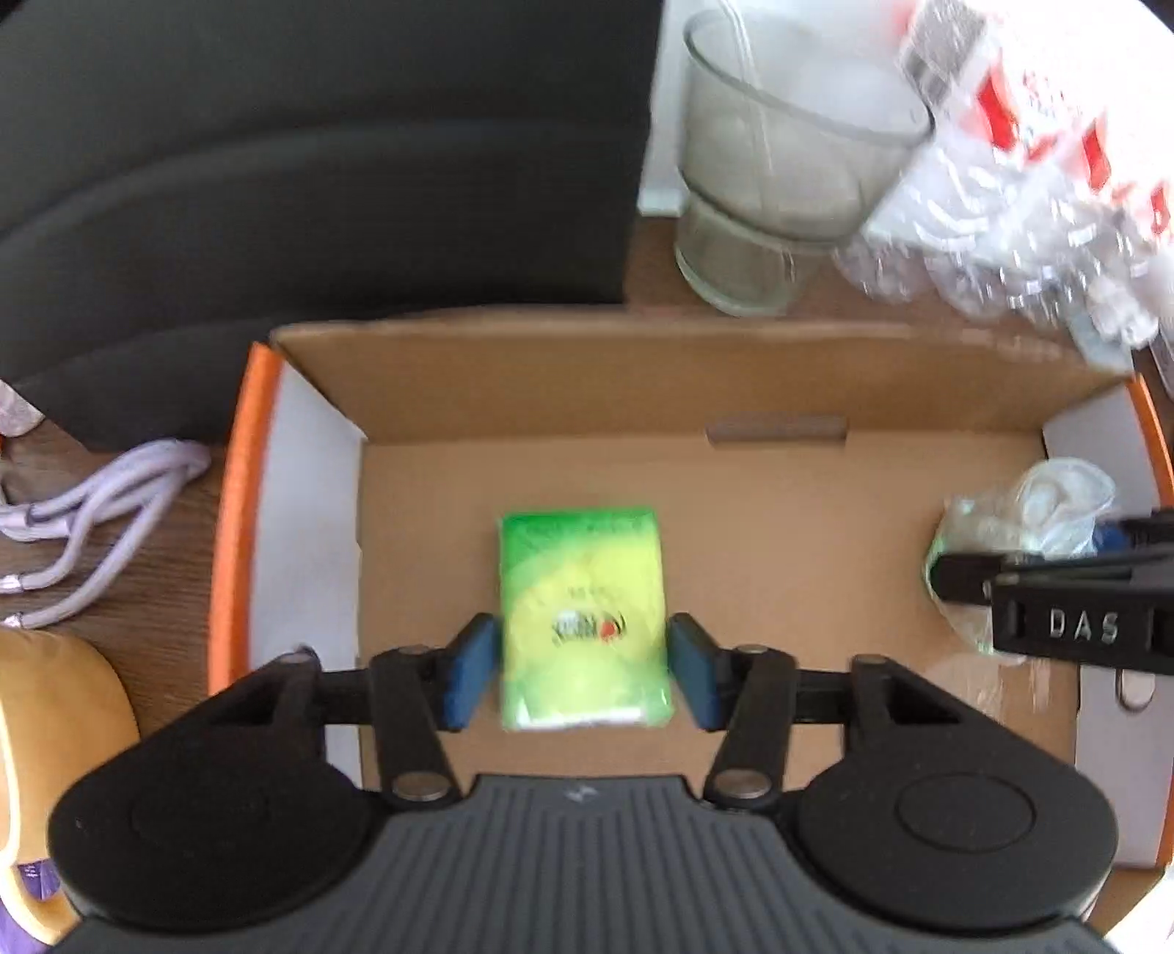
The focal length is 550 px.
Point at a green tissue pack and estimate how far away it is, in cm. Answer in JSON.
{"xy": [580, 574], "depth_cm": 16.2}
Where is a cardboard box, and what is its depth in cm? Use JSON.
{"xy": [797, 459], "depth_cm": 19.8}
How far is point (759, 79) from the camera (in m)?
0.144
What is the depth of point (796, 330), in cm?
13.7
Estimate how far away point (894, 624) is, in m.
0.182
